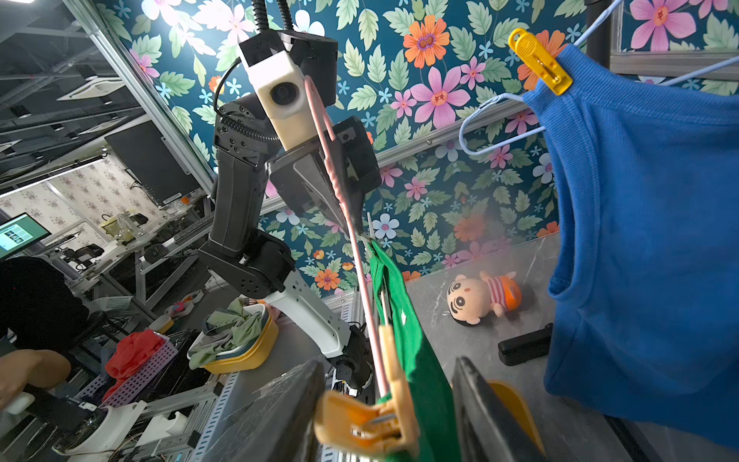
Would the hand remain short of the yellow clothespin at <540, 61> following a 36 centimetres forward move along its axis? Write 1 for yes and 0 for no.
0
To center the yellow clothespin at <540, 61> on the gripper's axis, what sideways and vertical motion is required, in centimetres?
Right by 11.3 centimetres; up by 10.3 centimetres.
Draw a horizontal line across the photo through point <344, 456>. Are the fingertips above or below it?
Above.
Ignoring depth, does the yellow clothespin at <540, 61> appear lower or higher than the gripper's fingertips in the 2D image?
Higher.
